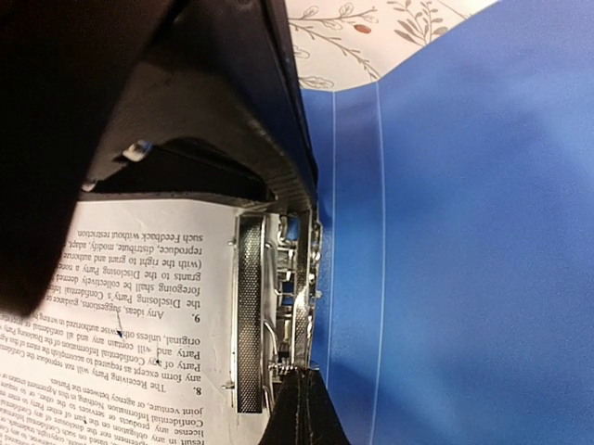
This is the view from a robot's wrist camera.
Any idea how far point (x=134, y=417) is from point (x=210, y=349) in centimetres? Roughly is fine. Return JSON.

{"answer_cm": 4}

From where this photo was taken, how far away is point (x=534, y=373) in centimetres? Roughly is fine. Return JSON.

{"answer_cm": 6}

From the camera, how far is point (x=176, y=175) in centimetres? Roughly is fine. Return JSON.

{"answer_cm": 7}

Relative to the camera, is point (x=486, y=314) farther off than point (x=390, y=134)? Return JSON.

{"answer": false}

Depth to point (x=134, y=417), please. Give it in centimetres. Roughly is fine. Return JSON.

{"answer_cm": 9}

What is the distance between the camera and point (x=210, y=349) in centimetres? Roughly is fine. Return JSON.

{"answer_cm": 9}

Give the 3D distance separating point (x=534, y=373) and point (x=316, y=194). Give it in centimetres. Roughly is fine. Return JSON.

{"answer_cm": 8}

